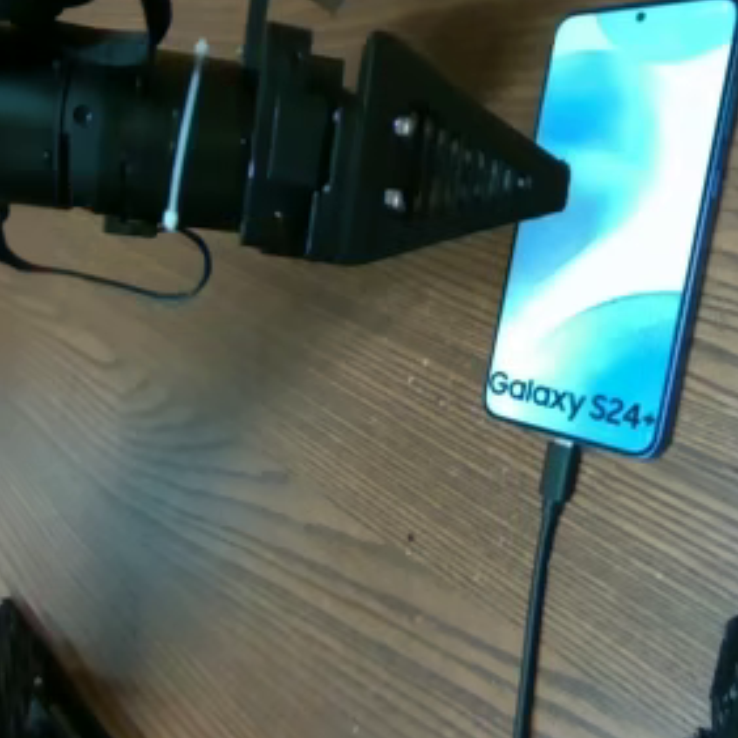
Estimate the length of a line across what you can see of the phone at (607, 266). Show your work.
Real size ≈ 15.5 cm
Edge pixels: (573, 441), (659, 4)
Apparent size = √((659 − 573)² + (441 − 4)²) = 445 px
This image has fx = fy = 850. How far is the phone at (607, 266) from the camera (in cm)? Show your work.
Depth = focal length × real size ÷ apparent size = 850 × 15.5 ÷ 445 = 29.6 cm
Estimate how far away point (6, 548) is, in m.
0.63
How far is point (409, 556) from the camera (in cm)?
35.8
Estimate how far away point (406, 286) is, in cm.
37.5
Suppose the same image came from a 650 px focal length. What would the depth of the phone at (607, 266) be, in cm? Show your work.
Depth = focal length × real size ÷ apparent size = 650 × 15.5 ÷ 445 = 22.6 cm
